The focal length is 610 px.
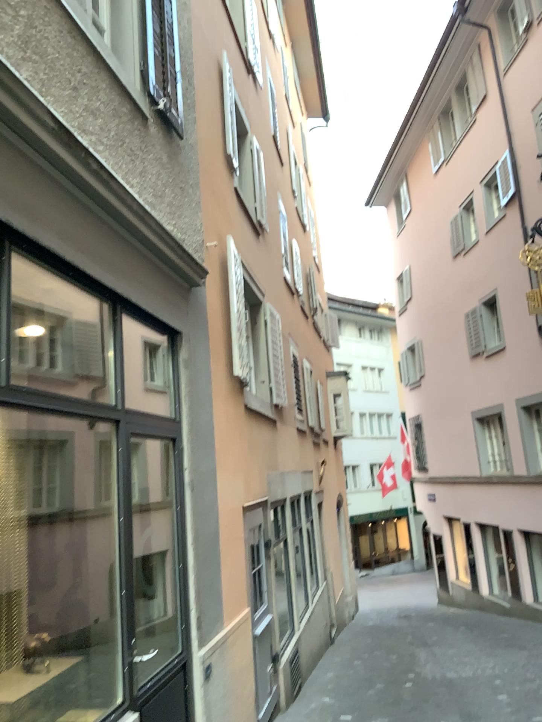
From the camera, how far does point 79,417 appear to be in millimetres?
2982

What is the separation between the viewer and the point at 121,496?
10.8 feet

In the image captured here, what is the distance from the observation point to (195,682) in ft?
13.3

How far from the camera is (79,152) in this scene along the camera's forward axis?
2.91 meters

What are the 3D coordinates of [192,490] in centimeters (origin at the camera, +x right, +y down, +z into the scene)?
(-60, 99, 453)

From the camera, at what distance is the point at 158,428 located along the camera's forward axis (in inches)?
154

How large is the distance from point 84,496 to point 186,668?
1521mm

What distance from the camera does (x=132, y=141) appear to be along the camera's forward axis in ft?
12.9

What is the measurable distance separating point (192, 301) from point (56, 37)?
6.96ft

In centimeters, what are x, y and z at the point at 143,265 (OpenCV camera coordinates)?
(-83, -61, 395)

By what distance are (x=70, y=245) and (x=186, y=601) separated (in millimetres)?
2635

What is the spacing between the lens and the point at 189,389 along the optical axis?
4.72m

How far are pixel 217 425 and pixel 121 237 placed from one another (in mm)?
1801

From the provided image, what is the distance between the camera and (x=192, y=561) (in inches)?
170

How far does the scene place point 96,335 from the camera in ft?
11.0

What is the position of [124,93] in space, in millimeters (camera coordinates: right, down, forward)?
(-951, -1710, 3893)
